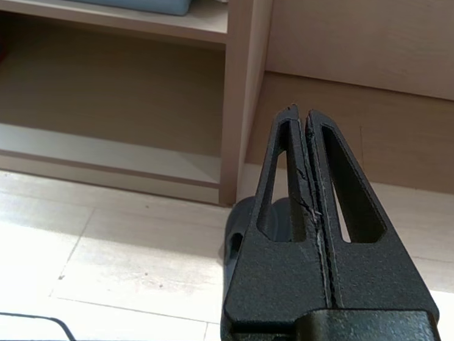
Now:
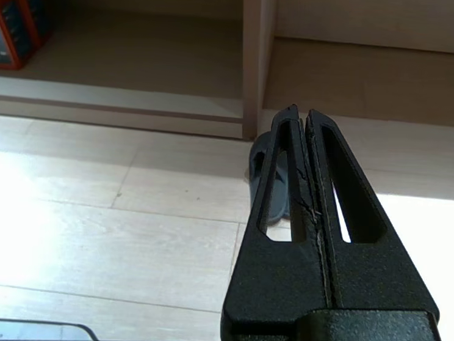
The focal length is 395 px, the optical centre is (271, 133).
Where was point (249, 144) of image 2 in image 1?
[226, 211]
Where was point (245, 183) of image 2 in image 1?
[219, 266]
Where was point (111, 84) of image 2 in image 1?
[65, 128]
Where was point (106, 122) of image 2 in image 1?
[57, 175]
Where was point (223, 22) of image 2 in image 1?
[205, 53]
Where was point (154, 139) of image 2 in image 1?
[113, 199]
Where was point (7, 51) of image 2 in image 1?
out of view
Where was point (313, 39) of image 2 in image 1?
[307, 76]
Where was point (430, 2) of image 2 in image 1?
[441, 46]
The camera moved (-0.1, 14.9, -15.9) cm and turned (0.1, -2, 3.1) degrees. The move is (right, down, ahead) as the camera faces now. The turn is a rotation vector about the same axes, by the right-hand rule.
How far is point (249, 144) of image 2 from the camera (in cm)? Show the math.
In image 1: (226, 211)
Lens distortion: small
Without the rotation = (226, 211) rotated by (-0.1, 2, -3.1) degrees = (244, 213)
Disparity in y = 213 − 144 = 69 px
Pixels from centre = 213 − 133 = 80 px
Depth = (focal length × move down − pixels from centre × move ahead) ÷ disparity = (395 × 14.9 − 80 × (-15.9)) ÷ 69 = (5885.5 − (-1272)) ÷ 69 = 7157.5 ÷ 69 = 103.7 cm
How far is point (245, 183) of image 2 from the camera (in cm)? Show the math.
In image 1: (219, 266)
Lens distortion: small
Without the rotation = (219, 266) rotated by (-0.1, 2, -3.1) degrees = (240, 269)
Disparity in y = 269 − 183 = 86 px
Pixels from centre = 269 − 133 = 136 px
Depth = (focal length × move down − pixels from centre × move ahead) ÷ disparity = (395 × 14.9 − 136 × (-15.9)) ÷ 86 = (5885.5 − (-2162.4)) ÷ 86 = 8047.9 ÷ 86 = 93.6 cm
